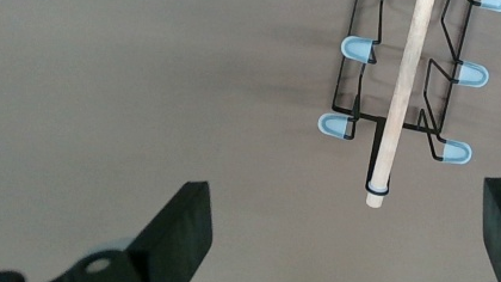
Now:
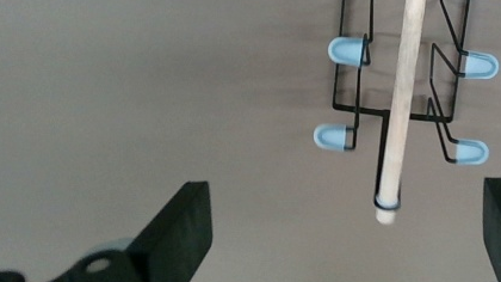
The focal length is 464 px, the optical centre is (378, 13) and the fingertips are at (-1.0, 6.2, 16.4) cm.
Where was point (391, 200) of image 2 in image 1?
[382, 185]
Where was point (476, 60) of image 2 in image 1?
[469, 69]
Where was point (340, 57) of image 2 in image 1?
[350, 54]
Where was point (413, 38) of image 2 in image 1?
[417, 42]
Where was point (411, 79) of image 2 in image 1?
[411, 79]
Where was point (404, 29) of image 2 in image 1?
[411, 33]
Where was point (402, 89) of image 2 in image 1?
[403, 85]
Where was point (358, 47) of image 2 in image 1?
[367, 46]
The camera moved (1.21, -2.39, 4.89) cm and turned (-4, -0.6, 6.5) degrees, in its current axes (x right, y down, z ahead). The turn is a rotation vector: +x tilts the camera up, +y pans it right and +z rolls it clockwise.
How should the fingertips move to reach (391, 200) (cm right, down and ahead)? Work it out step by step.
Match in image 1: (382, 185)
Lens distortion: small
Corrected for the turn = (382, 185) rotated by (4, 0.6, -6.5) degrees = (404, 147)
Shift in y = 147 - 200 = -53 px
Pixels from centre = 147 - 13 = 134 px
Depth = (focal length * move down - pixels from centre * move ahead) / shift = (464 * (-2.39) - 134 * 4.89) / (-53) = (-1108.96 - 655.26) / (-53) = -1764.22 / (-53) = 33.3 cm
Right of the camera = (x - centre x) * depth / focal length = (391 - 378) * 33.3 / 464 = 0.9 cm
Down from the camera = (y - centre y) * depth / focal length = (200 - 13) * 33.3 / 464 = 13.4 cm
Offset = (right, down, depth) - fingertips = (0.9, 13.4, 33.3) - (-1.0, 6.2, 16.4) = (1.9, 7.2, 16.9) cm
Between the fingers? no
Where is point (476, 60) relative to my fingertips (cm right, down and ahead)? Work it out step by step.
Match in image 1: (469, 69)
Lens distortion: small
Corrected for the turn = (469, 69) rotated by (4, 0.6, -6.5) degrees = (477, 26)
Shift in y = 26 - 60 = -34 px
Pixels from centre = 26 - 13 = 13 px
Depth = (focal length * move down - pixels from centre * move ahead) / shift = (464 * (-2.39) - 13 * 4.89) / (-34) = (-1108.96 - 63.57) / (-34) = -1172.53 / (-34) = 34.5 cm
Right of the camera = (x - centre x) * depth / focal length = (476 - 378) * 34.5 / 464 = 7.3 cm
Down from the camera = (y - centre y) * depth / focal length = (60 - 13) * 34.5 / 464 = 3.5 cm
Offset = (right, down, depth) - fingertips = (7.3, 3.5, 34.5) - (-1.0, 6.2, 16.4) = (8.3, -2.7, 18.1) cm
Between the fingers? no
